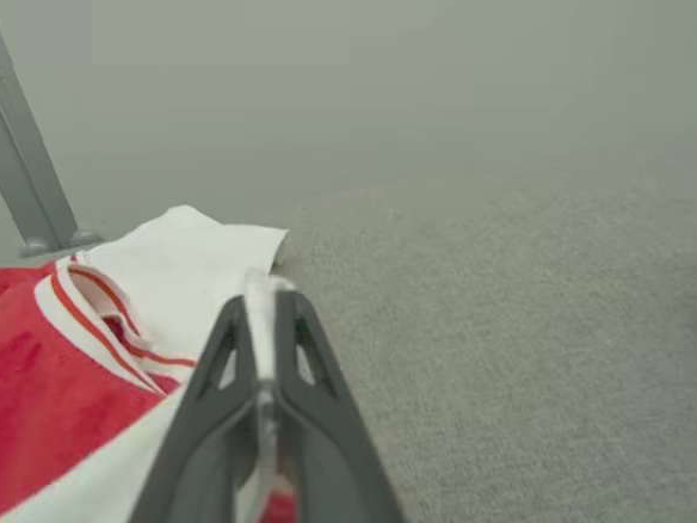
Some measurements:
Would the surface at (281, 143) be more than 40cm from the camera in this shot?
yes
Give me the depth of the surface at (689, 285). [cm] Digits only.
28.9
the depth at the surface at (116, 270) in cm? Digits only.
29.8
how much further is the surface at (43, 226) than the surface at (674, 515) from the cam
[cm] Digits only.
48.2
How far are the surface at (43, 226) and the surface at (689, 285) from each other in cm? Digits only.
65.7
